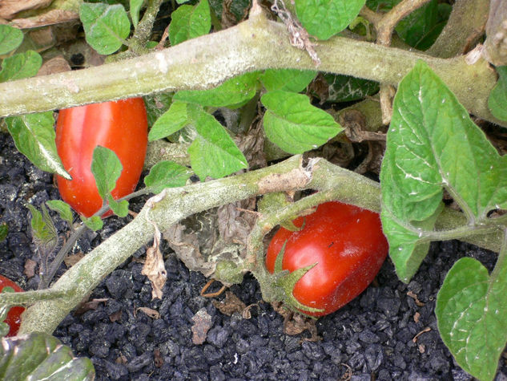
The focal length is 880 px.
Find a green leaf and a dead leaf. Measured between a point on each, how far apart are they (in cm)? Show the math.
Green leaf: at (223, 92), depth ~ 41.5 cm
Dead leaf: at (155, 266), depth ~ 40.7 cm
Offset in the image plane ~ 8.7 cm
Depth offset = 41.5 - 40.7 = 0.8 cm
Straight-line distance = sqrt(offset in the image plane**2 + depth offset**2) = sqrt(8.7**2 + 0.8**2) = 8.7 cm
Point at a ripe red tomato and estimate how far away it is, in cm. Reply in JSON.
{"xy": [331, 253], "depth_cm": 47.4}
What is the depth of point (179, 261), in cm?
51.6
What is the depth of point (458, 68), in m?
0.420
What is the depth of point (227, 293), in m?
0.507
